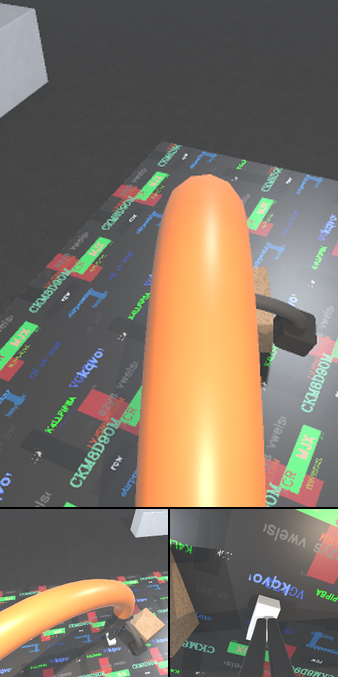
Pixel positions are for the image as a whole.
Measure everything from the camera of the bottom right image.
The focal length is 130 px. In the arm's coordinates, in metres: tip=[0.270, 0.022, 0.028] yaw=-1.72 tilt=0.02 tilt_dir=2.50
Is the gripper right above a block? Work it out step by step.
Block: pixel (264, 611)
Going straight down, the gripper lands at: (266, 621)
Gap right in the image: about -0.003 m
Gap up in the image: about 0.013 m
Image right, in the arm's axes = (cos(yaw), sin(yaw)) = (cos(-1.72), sin(-1.72)) = (-0.149, -0.989)
Image up, in the arm's axes = (-sin(yaw), cos(yaw)) = (0.989, -0.149)
Move = gap right * image right + gap up * image up = -0.003 * (-0.149, -0.989) + 0.013 * (0.989, -0.149) = (0.013, 0.001) m
New position = tip + move = (0.270, 0.022) + (0.013, 0.001) = (0.283, 0.023) m
Length of the move = sqrt(0.013^2 + 0.001^2) = 0.013 m
Lined up (within 0.02 m)? 0.013 < 0.02, so yes
